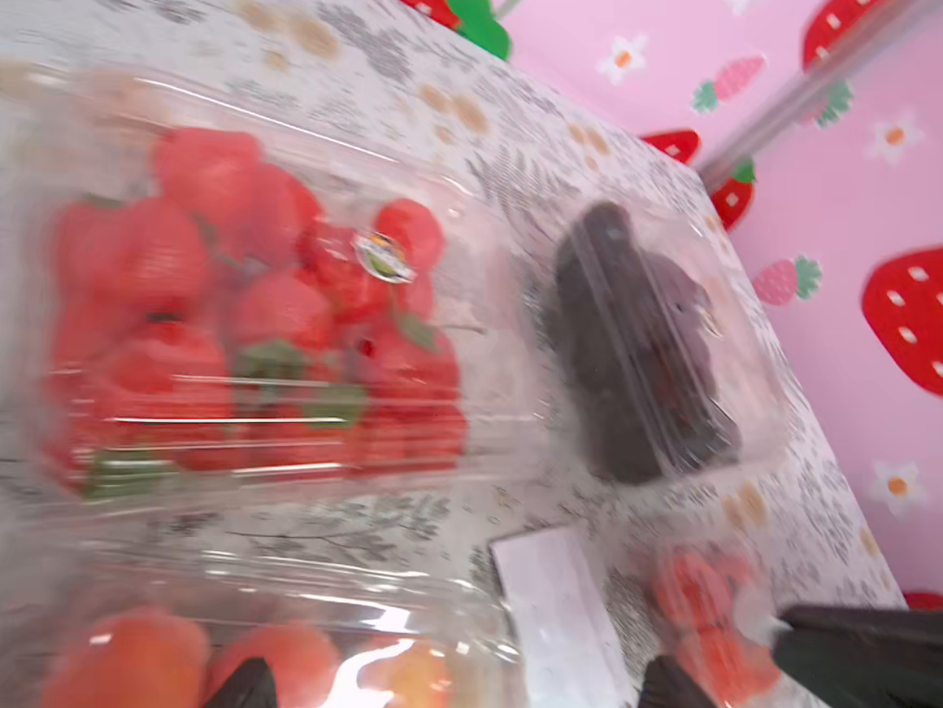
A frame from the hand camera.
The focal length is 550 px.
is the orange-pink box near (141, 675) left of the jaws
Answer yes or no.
Yes.
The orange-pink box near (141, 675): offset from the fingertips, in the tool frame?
Left: 3.5 inches; down: 1.9 inches; forward: 1.4 inches.
